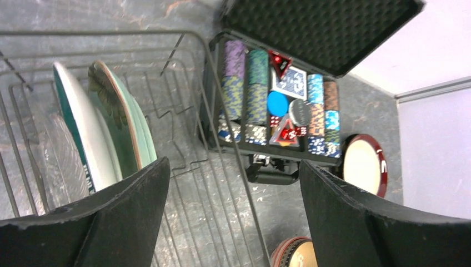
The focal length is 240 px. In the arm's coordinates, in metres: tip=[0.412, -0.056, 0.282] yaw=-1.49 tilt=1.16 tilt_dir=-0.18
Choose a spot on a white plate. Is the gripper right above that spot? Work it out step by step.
White plate: pixel (84, 122)
Where the gripper would land: (149, 176)
Offset right in the picture: about -0.086 m
Offset up in the picture: about 0.035 m
Picture right, in the arm's axes = (cos(yaw), sin(yaw)) = (cos(-1.49), sin(-1.49)) = (0.081, -0.997)
Picture up, in the arm's axes = (-sin(yaw), cos(yaw)) = (0.997, 0.081)
Move = offset right * picture right + offset up * picture up = -0.086 * (0.081, -0.997) + 0.035 * (0.997, 0.081) = (0.028, 0.089) m
New position = tip + move = (0.412, -0.056) + (0.028, 0.089) = (0.440, 0.033) m
Distance to move = sqrt(0.028^2 + 0.089^2) = 0.093 m
Lined up (within 0.02 m)? 0.093 >= 0.02, so no
